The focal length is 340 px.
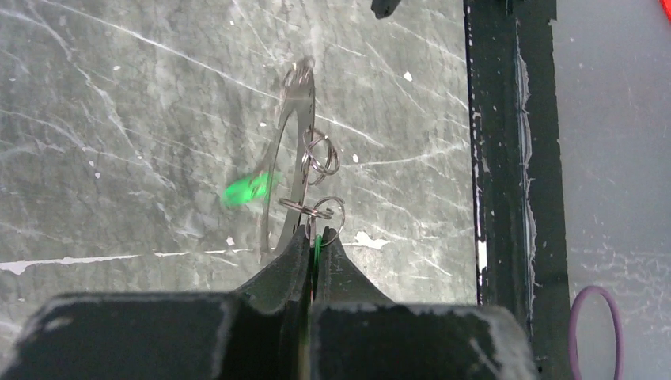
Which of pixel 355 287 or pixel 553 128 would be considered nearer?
pixel 355 287

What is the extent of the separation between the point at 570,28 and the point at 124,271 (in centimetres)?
55.4

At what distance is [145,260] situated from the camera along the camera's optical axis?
289 mm

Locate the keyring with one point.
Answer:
(290, 150)

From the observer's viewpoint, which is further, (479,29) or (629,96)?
(629,96)

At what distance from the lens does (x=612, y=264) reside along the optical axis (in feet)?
1.357

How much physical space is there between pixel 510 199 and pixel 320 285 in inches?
14.20

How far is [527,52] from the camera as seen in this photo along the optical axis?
0.396 meters

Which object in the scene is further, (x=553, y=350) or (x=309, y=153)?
(x=553, y=350)

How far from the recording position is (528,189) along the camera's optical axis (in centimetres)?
38.5

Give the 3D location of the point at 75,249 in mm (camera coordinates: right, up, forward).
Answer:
(-212, -47, 276)

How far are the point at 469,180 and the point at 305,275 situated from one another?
0.324 metres

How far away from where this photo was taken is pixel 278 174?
32.0 cm

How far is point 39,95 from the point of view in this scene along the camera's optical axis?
0.903 ft

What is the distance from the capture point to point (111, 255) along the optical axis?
283 millimetres

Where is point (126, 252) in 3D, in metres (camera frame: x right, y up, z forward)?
(-0.175, -0.051, 0.286)

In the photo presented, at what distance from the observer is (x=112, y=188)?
285mm

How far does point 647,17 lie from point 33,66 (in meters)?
0.697
